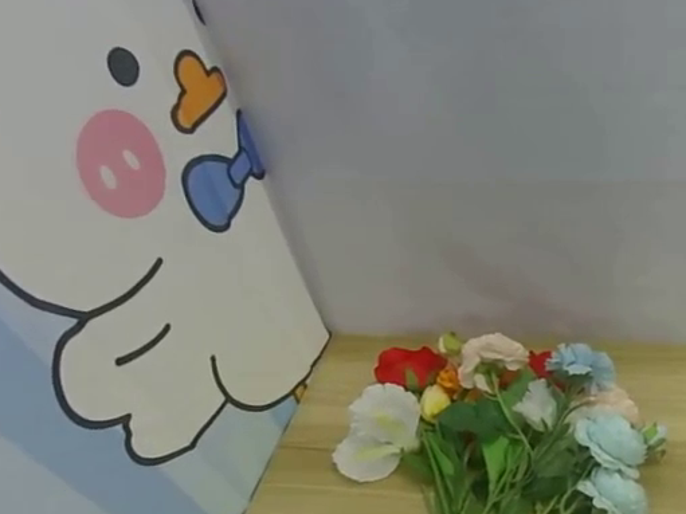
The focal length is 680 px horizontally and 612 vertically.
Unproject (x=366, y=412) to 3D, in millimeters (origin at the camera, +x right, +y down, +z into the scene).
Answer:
(21, 173, 694)

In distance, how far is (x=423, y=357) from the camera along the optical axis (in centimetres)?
76.3

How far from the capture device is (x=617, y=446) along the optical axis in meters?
0.554

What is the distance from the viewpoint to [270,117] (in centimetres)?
73.5

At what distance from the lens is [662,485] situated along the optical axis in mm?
594

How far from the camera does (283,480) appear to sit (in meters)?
0.736

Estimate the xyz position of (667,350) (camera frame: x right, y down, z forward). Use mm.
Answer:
(370, 117, 733)

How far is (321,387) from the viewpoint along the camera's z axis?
0.830m

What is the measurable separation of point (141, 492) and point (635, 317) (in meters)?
0.524

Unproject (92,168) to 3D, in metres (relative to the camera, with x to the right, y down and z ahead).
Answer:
(-0.169, -0.065, 0.577)

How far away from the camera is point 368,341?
89.3 cm

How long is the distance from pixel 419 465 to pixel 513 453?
0.100 metres

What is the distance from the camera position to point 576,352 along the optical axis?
0.648m

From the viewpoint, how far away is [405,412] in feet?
2.279
